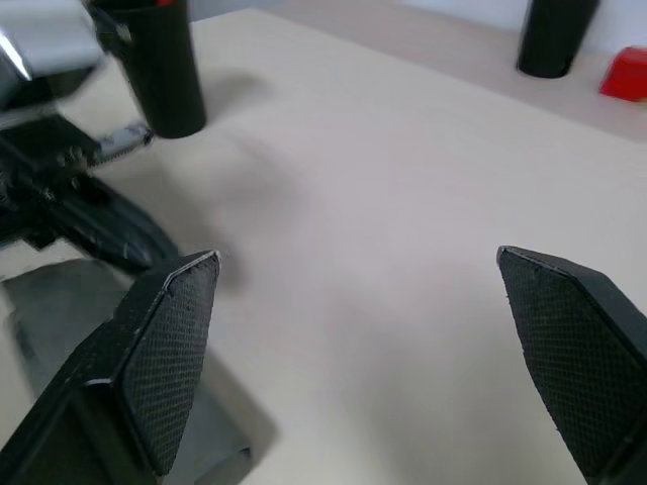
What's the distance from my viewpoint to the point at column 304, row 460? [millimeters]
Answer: 188 millimeters.
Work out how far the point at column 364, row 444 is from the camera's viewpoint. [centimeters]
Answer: 18.9 centimeters.
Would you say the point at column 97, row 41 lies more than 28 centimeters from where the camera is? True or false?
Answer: False.
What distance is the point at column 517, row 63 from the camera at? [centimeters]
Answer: 50.3 centimeters.
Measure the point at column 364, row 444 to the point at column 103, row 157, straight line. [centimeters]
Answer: 20.1 centimeters.
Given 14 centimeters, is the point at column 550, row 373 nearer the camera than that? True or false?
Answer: True.
